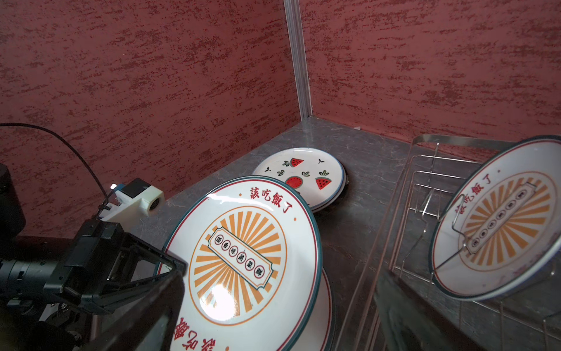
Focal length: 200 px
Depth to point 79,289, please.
Around 18.2 cm.
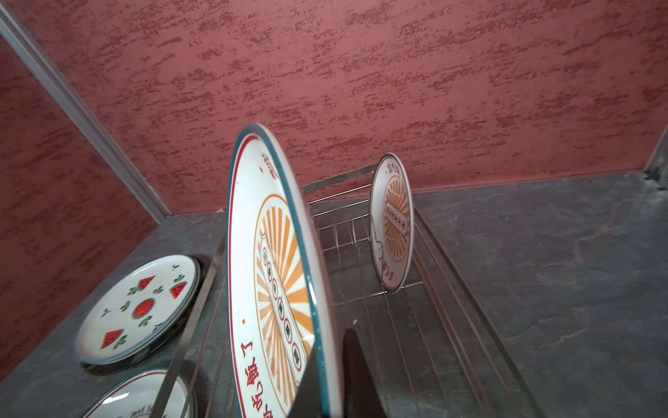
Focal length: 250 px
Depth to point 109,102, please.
Around 60.0 cm.
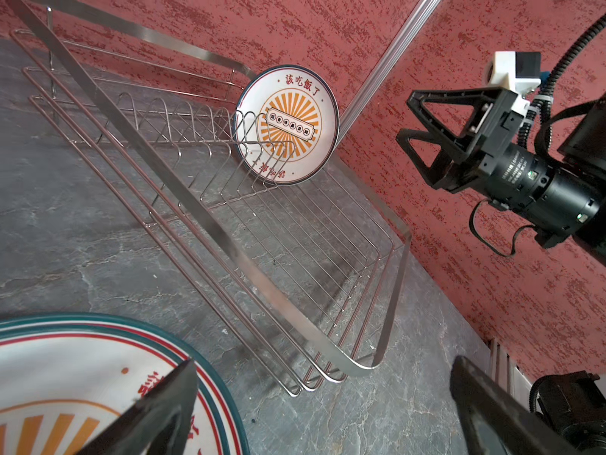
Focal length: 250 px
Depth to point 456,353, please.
Around 47.2 cm.
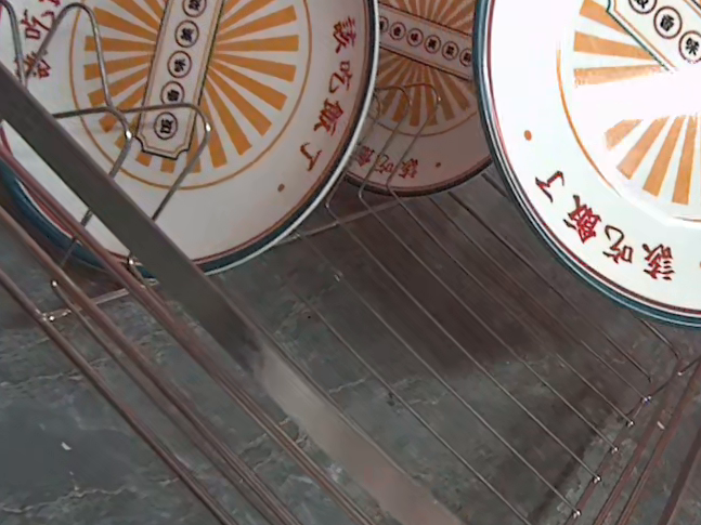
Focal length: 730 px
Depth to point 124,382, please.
Around 34.0 cm.
